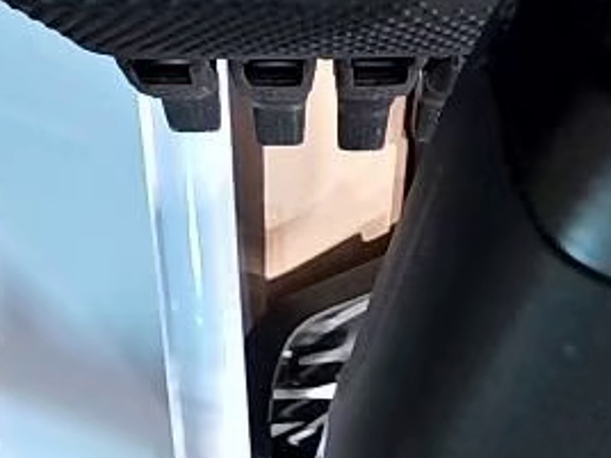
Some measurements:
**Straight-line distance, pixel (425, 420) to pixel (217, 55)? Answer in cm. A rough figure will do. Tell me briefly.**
Straight line: 6 cm.

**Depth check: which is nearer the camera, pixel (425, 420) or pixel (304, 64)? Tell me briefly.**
Pixel (425, 420) is nearer the lens.

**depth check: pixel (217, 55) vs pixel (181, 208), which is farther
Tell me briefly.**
Pixel (181, 208), it's more distant.

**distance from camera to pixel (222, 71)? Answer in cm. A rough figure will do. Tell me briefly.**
It's 33 cm away.

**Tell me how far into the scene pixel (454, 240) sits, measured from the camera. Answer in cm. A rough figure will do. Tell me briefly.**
Depth: 6 cm.

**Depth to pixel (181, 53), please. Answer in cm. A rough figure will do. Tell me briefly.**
Maybe 10 cm.

